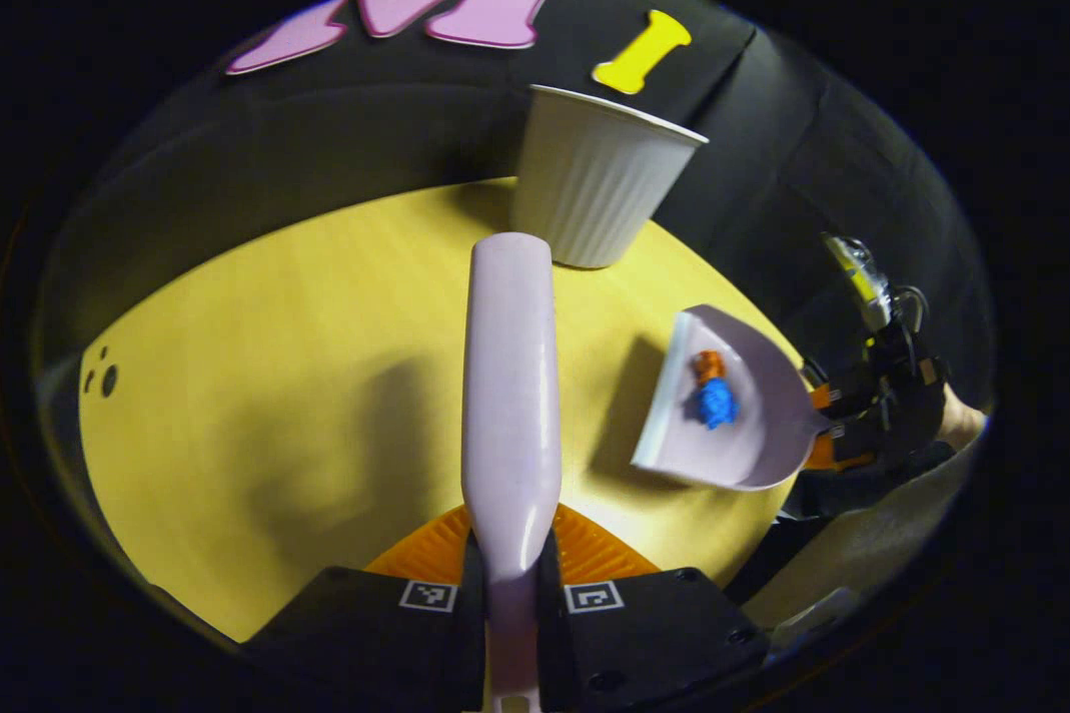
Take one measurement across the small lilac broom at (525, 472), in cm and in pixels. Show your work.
Actual size ≈ 3.5 cm
Opposite edges: (461, 472), (562, 472)
Apparent size = 562 - 461 = 101 px
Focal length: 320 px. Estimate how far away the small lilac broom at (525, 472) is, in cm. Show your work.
Distance from the camera = focal length × actual size / apparent size = 320 × 3.5 / 101 = 11.1 cm
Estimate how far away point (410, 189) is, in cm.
41.4
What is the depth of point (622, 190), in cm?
25.2
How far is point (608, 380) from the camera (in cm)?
28.7
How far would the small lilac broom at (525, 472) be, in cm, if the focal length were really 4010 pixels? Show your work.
Distance from the camera = focal length × actual size / apparent size = 4010 × 3.5 / 101 = 139.0 cm
